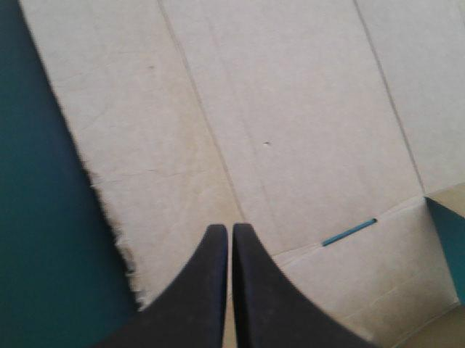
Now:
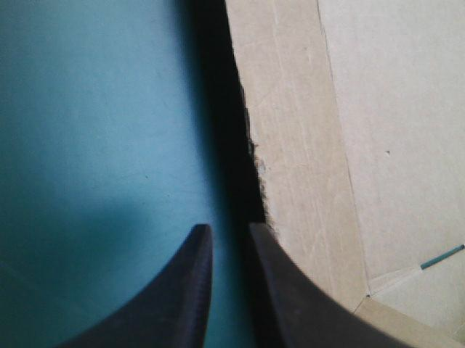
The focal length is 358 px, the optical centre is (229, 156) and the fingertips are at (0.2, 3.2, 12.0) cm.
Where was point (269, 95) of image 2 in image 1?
[101, 116]
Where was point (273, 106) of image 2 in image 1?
[107, 124]
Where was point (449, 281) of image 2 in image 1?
[358, 255]
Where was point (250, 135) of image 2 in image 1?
[78, 154]
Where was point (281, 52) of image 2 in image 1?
[116, 76]
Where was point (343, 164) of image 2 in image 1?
[215, 161]
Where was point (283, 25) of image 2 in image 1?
[118, 52]
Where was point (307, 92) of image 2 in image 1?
[155, 105]
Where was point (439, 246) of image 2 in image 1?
[342, 223]
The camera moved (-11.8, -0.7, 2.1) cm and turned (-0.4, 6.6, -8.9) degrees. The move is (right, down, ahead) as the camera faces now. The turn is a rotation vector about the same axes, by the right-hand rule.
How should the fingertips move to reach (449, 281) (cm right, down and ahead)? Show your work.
Same point in image 1: (358, 255)
Lens distortion: small
With the camera's turn undone = (358, 255) rotated by (0.4, -6.6, 8.9) degrees = (297, 264)
Shift in x = 297 - 449 = -152 px
Pixels from centre = 297 - 229 = 68 px
Depth = (focal length * move right - pixels from centre * move ahead) / shift = (358 * (-11.8) - 68 * 2.1) / (-152) = (-4224.4 - 142.8) / (-152) = -4367.2 / (-152) = 28.7 cm
Right of the camera: about 17.4 cm
Down from the camera: about 10.0 cm
Offset = (right, down, depth) - fingertips = (17.4, 10.0, 28.7) - (0.2, 3.2, 12.0) = (17.2, 6.8, 16.7) cm
Is that point where the fingertips would close? no
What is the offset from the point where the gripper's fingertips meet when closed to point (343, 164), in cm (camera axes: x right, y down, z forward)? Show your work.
Same point in image 1: (215, 161)
Lens distortion: small
With the camera's turn undone = (215, 161) rotated by (0.4, -6.6, 8.9) degrees = (173, 153)
Shift in x = 173 - 343 = -170 px
Pixels from centre = 173 - 229 = -56 px
Depth = (focal length * move right - pixels from centre * move ahead) / shift = (358 * (-11.8) - (-56) * 2.1) / (-170) = (-4224.4 - (-117.6)) / (-170) = -4106.8 / (-170) = 24.2 cm
Right of the camera = (x - centre x) * depth / focal length = (343 - 229) * 24.2 / 358 = 7.7 cm
Down from the camera = (y - centre y) * depth / focal length = (164 - 156) * 24.2 / 358 = 0.5 cm
Offset = (right, down, depth) - fingertips = (7.7, 0.5, 24.2) - (0.2, 3.2, 12.0) = (7.5, -2.7, 12.2) cm
Is that point where the fingertips would close? no
